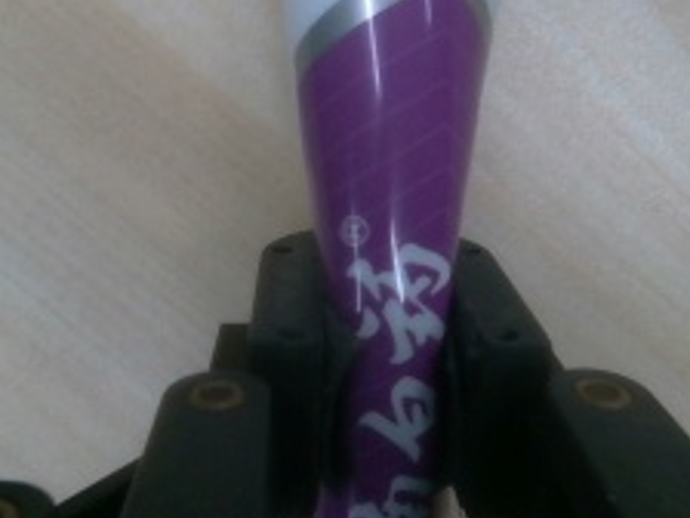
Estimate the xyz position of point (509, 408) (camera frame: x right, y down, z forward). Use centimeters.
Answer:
(1.8, 1.6, 7.5)

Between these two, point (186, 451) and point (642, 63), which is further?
point (642, 63)

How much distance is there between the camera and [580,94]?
0.355ft

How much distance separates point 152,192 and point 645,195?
0.268 feet

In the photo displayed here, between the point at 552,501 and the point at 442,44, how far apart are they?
0.168ft

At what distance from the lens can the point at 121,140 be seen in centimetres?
11.1

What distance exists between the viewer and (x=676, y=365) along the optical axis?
4.60 inches

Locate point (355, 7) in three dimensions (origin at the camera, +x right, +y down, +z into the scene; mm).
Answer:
(1, -30, 78)

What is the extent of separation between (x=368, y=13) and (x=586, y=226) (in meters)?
0.056

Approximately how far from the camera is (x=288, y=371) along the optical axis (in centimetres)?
7.4

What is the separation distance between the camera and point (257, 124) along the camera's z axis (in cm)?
11.0

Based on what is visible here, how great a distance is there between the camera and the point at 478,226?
11.4cm

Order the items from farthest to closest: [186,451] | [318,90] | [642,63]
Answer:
1. [642,63]
2. [318,90]
3. [186,451]

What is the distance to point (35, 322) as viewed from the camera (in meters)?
0.118

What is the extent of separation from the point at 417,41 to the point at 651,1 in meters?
0.050

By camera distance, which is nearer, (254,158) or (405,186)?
(405,186)

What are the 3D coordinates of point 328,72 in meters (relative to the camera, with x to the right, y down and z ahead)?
(-0.002, -0.022, 0.080)

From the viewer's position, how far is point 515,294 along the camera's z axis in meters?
0.084

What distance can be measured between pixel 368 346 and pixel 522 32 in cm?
5.8

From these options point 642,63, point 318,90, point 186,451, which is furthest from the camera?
point 642,63

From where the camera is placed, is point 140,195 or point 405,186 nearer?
point 405,186

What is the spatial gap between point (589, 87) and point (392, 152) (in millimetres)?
46

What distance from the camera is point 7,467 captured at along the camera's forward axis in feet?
0.408
